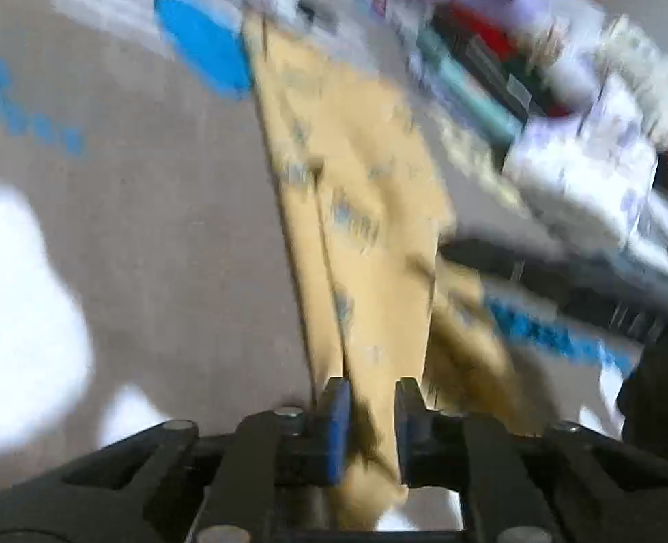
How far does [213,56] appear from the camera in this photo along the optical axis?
280mm

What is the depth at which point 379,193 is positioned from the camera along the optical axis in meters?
0.289

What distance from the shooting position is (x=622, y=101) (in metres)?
0.566

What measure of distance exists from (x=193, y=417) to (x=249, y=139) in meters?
0.154

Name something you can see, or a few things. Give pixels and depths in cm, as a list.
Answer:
- trousers (359, 188): 27.1 cm

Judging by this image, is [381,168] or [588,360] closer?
[381,168]

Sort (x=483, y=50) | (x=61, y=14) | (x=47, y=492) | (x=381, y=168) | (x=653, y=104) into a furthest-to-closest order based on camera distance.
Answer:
(x=653, y=104), (x=483, y=50), (x=381, y=168), (x=61, y=14), (x=47, y=492)

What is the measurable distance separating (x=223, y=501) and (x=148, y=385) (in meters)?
0.076

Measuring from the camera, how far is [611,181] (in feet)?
1.837

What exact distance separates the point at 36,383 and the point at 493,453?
0.357 ft

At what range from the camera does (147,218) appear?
6.85 inches

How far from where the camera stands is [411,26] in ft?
2.965

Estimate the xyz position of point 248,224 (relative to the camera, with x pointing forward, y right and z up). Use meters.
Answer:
(0.210, -0.036, 0.019)

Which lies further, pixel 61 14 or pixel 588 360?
pixel 588 360

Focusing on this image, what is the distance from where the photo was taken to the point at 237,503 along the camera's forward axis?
0.224 ft

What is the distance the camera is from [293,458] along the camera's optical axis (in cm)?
9.4

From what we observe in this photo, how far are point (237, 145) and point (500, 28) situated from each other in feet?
1.478

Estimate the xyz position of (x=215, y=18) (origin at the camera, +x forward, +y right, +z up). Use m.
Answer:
(0.323, -0.087, 0.178)
